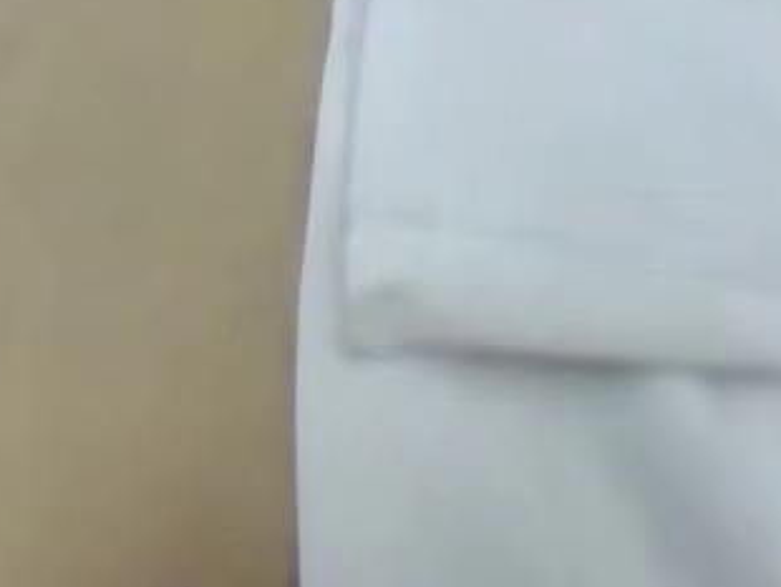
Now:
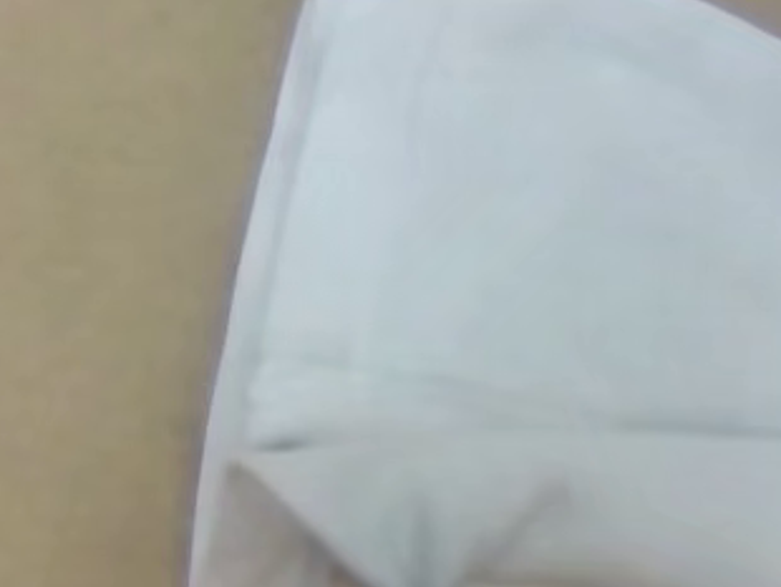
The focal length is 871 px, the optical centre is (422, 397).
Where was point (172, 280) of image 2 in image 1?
[237, 195]
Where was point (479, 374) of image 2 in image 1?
[560, 259]
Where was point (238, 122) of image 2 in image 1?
[285, 43]
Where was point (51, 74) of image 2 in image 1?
[90, 12]
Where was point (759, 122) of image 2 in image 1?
[779, 18]
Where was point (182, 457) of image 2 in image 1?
[266, 369]
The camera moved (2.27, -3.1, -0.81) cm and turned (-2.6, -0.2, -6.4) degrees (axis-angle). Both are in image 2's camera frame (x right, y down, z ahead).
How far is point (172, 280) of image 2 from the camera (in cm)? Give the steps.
In image 1: (237, 195)
Lens distortion: too large to triangulate
Depth by eye ≈ 19.4 cm
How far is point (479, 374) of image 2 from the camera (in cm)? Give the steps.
In image 1: (560, 259)
Lens distortion: small
Without the rotation = (560, 259) rotated by (2.6, 0.2, 6.4) degrees = (581, 235)
Disparity in y = 235 - 374 = -139 px
Pixels from centre = 235 - 397 = -162 px
Depth = (focal length × move down - pixels from centre × move ahead) / disparity = (871 × (-3.1) - (-162) × (-0.81)) / (-139) = (-2700.1 - 131.22) / (-139) = -2831.32 / (-139) = 20.4 cm
